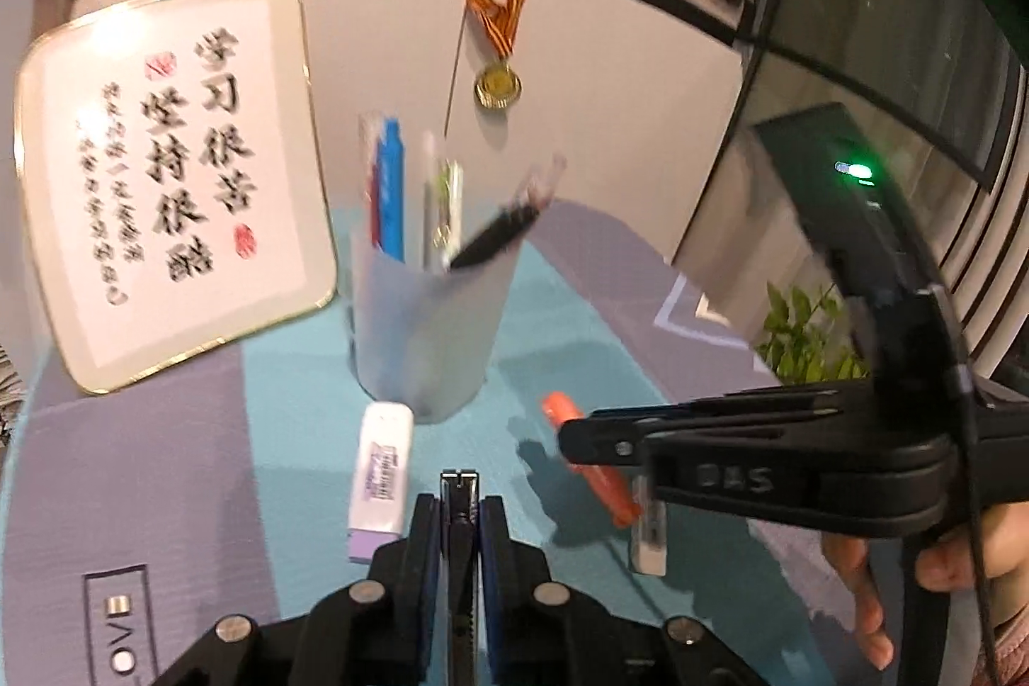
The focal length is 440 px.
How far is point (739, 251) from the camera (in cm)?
73.2
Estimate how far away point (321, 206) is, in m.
0.249
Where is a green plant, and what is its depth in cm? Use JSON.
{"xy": [806, 344], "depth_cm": 44.8}
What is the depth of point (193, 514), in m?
0.171
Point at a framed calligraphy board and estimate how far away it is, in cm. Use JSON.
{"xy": [169, 162], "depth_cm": 17.9}
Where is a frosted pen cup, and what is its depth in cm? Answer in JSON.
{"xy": [425, 328], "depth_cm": 18.3}
